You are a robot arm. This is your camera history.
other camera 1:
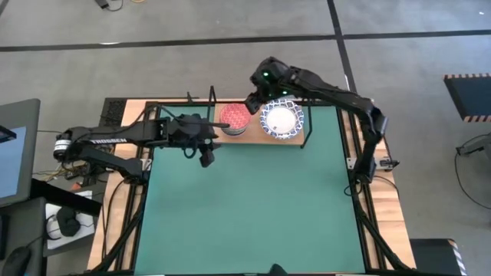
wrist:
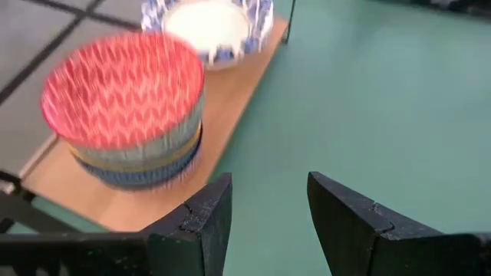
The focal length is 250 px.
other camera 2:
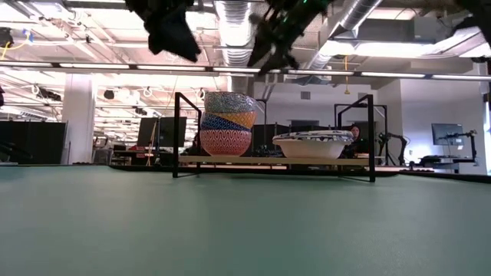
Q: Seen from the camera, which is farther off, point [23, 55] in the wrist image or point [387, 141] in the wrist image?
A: point [23, 55] in the wrist image
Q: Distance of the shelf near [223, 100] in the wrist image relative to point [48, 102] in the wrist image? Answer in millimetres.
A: 211
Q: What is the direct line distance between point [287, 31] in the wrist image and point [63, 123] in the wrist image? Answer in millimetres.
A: 426
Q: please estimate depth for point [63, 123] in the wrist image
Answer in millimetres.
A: 175
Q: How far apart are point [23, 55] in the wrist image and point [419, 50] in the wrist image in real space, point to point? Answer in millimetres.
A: 1998
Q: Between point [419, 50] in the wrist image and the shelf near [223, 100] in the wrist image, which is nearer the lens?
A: shelf near [223, 100] in the wrist image
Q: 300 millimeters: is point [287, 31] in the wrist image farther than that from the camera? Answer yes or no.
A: yes
